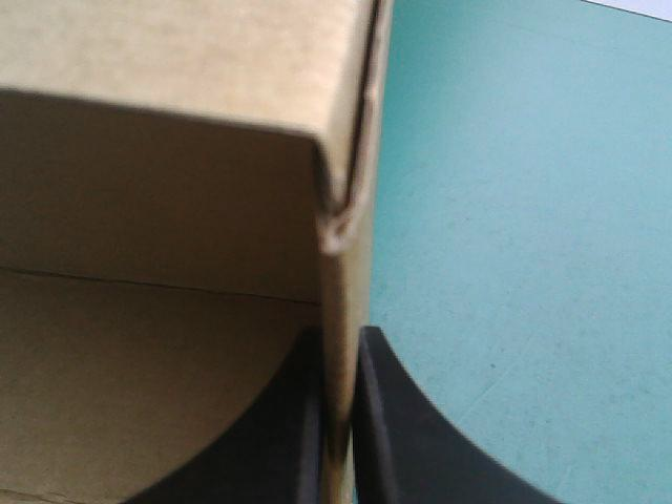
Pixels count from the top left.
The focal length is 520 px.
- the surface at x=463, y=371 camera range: 0.240 meters.
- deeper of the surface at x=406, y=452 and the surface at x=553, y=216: The surface at x=553, y=216.
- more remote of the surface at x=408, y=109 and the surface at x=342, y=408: The surface at x=408, y=109.
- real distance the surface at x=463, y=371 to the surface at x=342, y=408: 0.162 meters.
